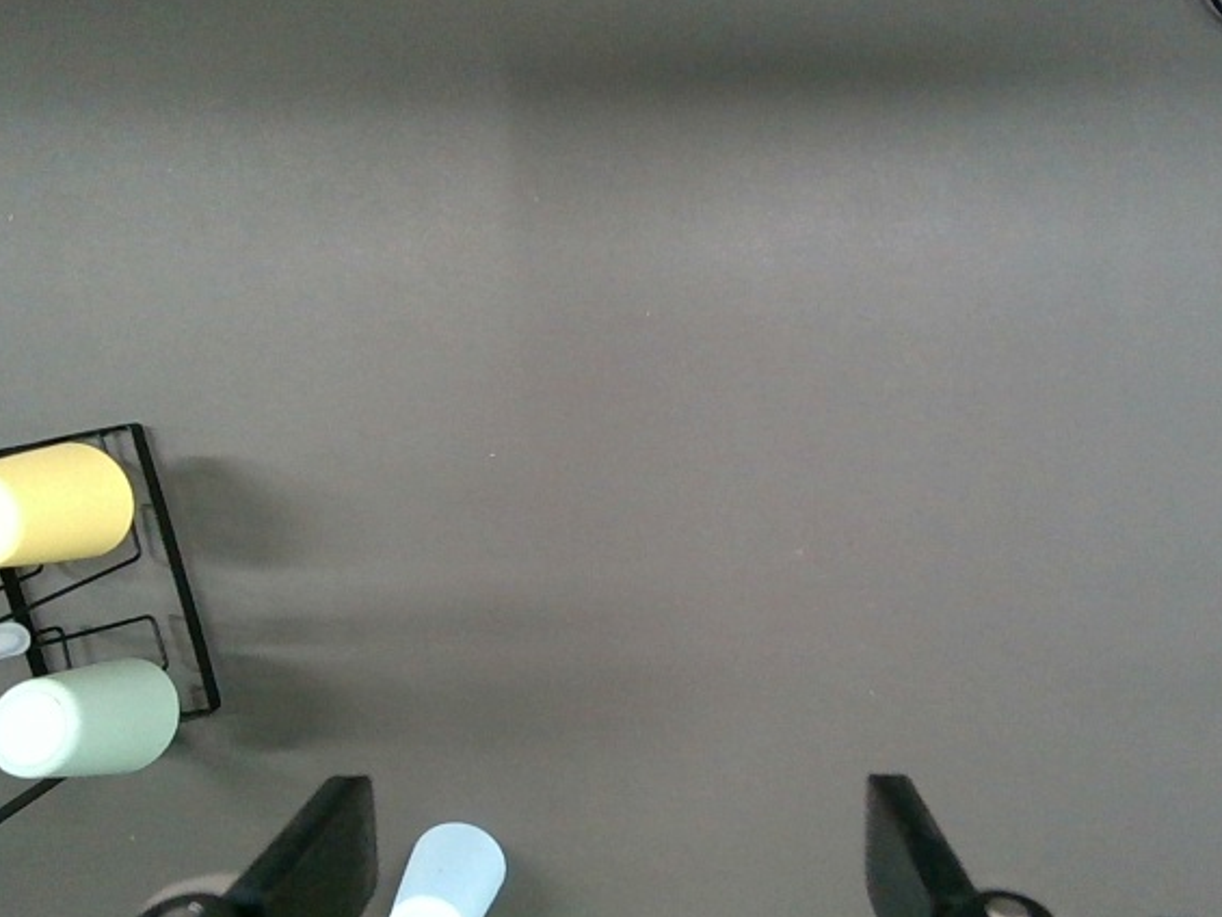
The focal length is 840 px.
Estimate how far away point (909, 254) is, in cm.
57.0
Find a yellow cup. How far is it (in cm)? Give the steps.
Position in the image: (50, 504)
Edges: (38, 451), (51, 560)
Span in the image = √((51 - 38)² + (560 - 451)²) = 110 px
Actual span ≈ 6.7 cm
Depth = focal length × actual span / span in the image = 840 × 6.7 / 110 = 51.2 cm
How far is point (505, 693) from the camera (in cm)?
64.0
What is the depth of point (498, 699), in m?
0.641
